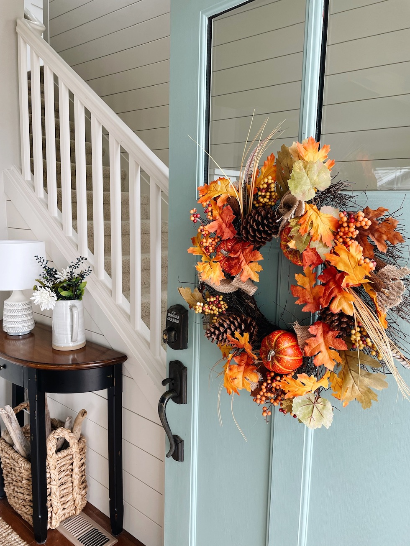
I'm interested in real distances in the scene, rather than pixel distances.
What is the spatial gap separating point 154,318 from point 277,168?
3.05 feet

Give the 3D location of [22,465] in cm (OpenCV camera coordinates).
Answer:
(-84, 89, 191)

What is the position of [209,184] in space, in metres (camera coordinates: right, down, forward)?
(0.01, -0.21, 1.00)

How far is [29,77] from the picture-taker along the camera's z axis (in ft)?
10.6

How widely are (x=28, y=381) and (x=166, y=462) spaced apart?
2.51 feet

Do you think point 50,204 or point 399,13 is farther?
point 50,204

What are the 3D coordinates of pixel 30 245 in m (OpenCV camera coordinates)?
(-0.77, -0.12, 1.82)

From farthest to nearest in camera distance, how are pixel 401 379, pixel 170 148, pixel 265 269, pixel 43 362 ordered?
pixel 43 362 → pixel 170 148 → pixel 265 269 → pixel 401 379

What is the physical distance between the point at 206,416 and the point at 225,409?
0.27 feet

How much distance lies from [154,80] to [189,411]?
252 centimetres

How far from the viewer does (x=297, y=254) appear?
813 mm

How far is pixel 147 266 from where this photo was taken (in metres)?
2.37

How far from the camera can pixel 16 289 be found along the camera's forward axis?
186cm

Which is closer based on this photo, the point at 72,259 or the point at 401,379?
the point at 401,379

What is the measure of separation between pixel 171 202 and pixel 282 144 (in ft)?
1.25

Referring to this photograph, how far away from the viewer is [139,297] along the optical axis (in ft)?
5.52

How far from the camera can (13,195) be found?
2217 millimetres

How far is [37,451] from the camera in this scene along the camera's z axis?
175cm

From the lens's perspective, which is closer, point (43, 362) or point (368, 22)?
point (368, 22)

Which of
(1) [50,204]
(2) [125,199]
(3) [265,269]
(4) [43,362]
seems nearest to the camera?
(3) [265,269]

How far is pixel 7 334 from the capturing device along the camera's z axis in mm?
2021

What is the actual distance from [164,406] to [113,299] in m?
0.74

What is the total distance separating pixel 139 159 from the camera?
5.20ft
